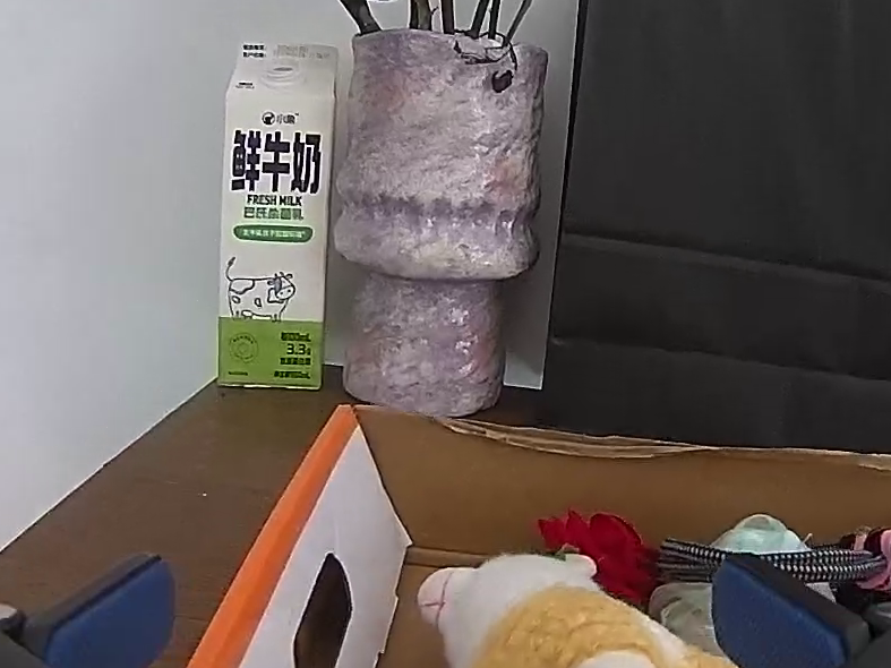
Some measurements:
[request] If this photo were printed and then turned round through a half circle, which side would the milk carton at pixel <279, 97> be on, left or right?
[reply] right
[request] Would someone who claims the deep-red rose bloom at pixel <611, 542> lies right of the image centre be mistaken?
[reply] no
[request] After exchanging the two side halves of this picture, would the right half contain the black paper bag at pixel <769, 108>?
[reply] no
